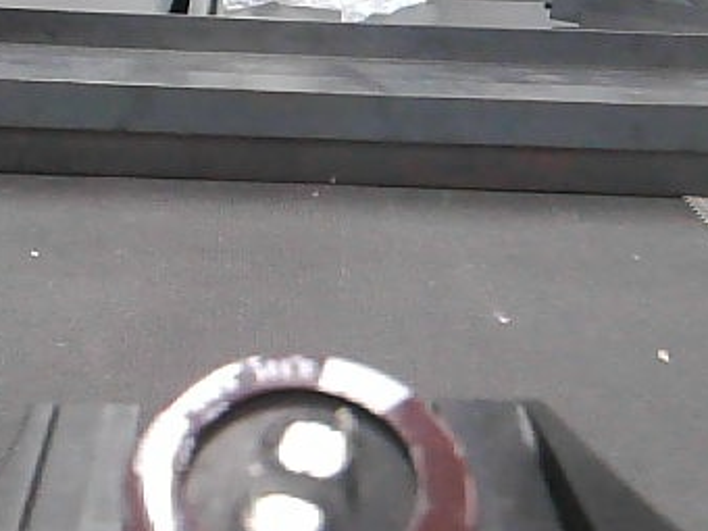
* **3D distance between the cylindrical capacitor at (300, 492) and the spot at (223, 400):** 12 millimeters.
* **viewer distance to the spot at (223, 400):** 95 millimeters.
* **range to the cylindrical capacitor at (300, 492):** 88 millimeters.
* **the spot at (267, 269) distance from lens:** 701 millimeters.
